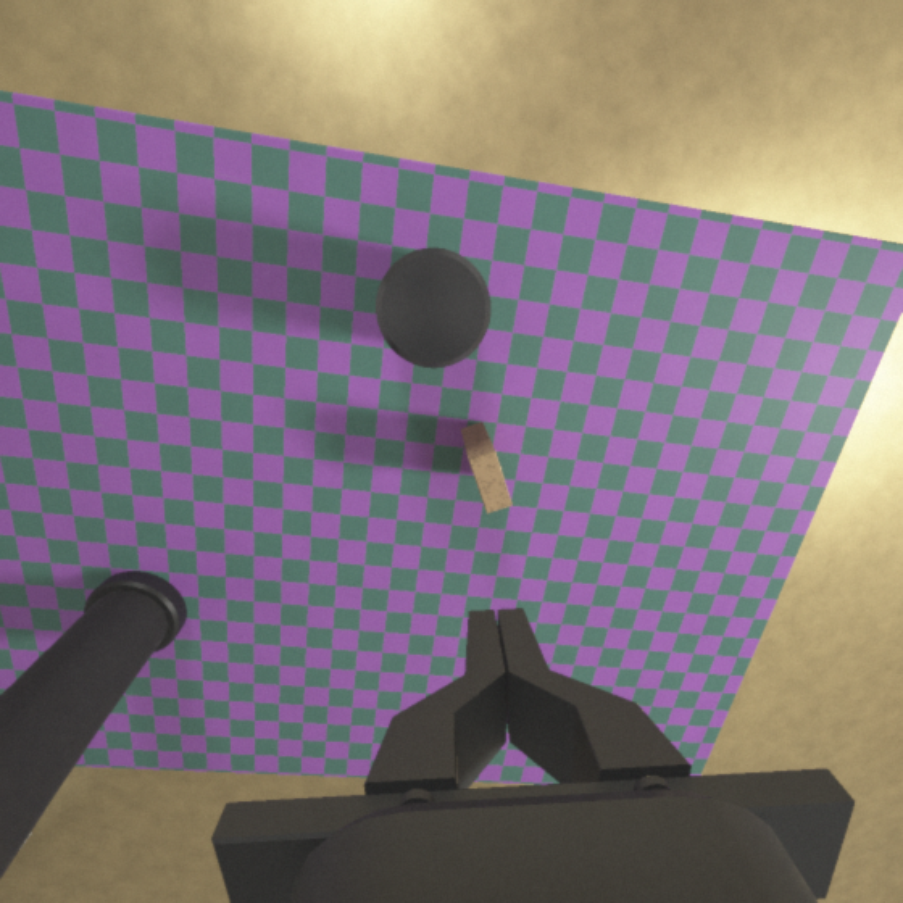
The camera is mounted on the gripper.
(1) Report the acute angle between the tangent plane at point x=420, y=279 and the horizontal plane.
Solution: Approx. 0°.
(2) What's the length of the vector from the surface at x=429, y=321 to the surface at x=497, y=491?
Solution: Approx. 0.14 metres.
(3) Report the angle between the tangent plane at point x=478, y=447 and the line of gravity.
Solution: Approx. 1°.
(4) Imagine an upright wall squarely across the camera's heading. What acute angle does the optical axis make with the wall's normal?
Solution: Approx. 70°.
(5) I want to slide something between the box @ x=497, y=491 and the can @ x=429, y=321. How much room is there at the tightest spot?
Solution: Approx. 0.08 metres.
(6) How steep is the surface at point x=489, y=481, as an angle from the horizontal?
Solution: Approx. 0°.
